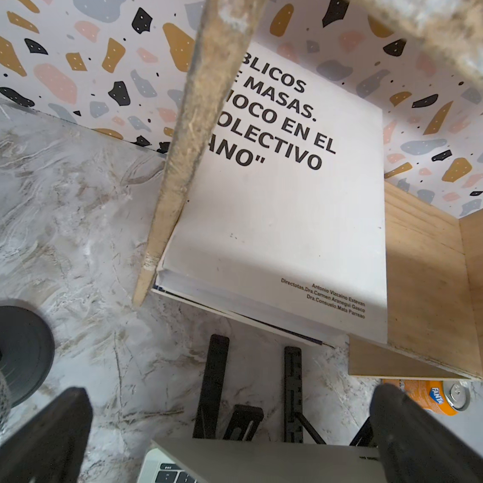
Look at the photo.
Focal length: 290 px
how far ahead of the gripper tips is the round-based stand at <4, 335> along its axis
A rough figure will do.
0.19 m along the approach axis.
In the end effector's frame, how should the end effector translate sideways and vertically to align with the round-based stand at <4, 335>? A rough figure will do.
It's 0.27 m to the left and 0.16 m down.
